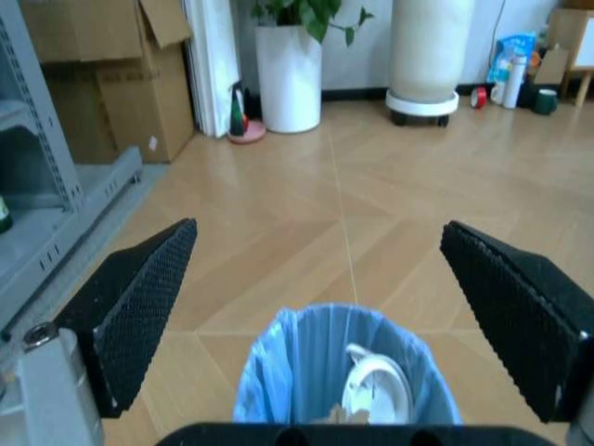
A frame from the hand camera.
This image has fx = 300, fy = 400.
Operator: What's the depth to the spot at pixel x=436, y=190, in cm? Return JSON.
Robot: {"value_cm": 117.9}
Operator: Tell me the distance between the camera and the spot at pixel x=270, y=273. Give it in cm. Return JSON.
Robot: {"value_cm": 88.2}
Operator: Ranking the spot at pixel x=411, y=36 and the spot at pixel x=103, y=240 by distance from the camera, which comes out farther? Return JSON.
Robot: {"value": "spot at pixel x=411, y=36"}
Operator: What's the distance to the spot at pixel x=391, y=407 from the camera position, in cm? Return JSON.
Robot: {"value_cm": 39.1}
Operator: Does the spot at pixel x=23, y=218 lie farther from the camera than the spot at pixel x=309, y=74? Return JSON.
Robot: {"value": false}
Operator: distance the spot at pixel x=23, y=218 and the spot at pixel x=391, y=407
Give it in cm. Return JSON.
Robot: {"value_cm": 113.5}
